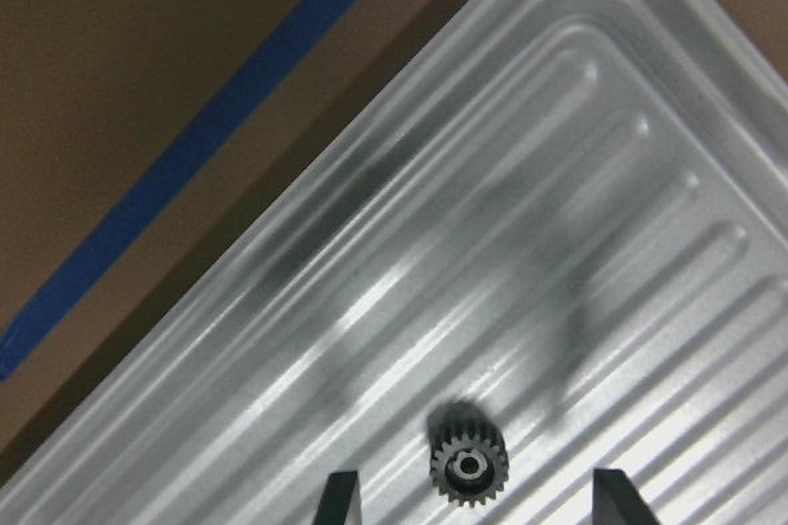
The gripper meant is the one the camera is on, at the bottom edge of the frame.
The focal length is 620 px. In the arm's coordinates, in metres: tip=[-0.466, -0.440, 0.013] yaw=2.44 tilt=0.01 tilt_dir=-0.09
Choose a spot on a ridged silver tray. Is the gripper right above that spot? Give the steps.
Ridged silver tray: at (640, 161)
Spot straight below the gripper: (472, 484)
Error right in the image ≈ 0.046 m
Error up in the image ≈ 0.086 m
Image right, in the arm's axes = (cos(yaw), sin(yaw)) = (cos(2.44), sin(2.44)) = (-0.764, 0.645)
Image up, in the arm's axes = (-sin(yaw), cos(yaw)) = (-0.645, -0.764)
Move = error right × image right + error up × image up = 0.046 × (-0.764, 0.645) + 0.086 × (-0.645, -0.764) = (-0.091, -0.036) m
New position = tip + move = (-0.466, -0.440) + (-0.091, -0.036) = (-0.557, -0.476) m
Length of the move = √((-0.091)² + (-0.036)²) = 0.098 m
Lined up (within 0.02 m)? 0.098 ≥ 0.02, so no
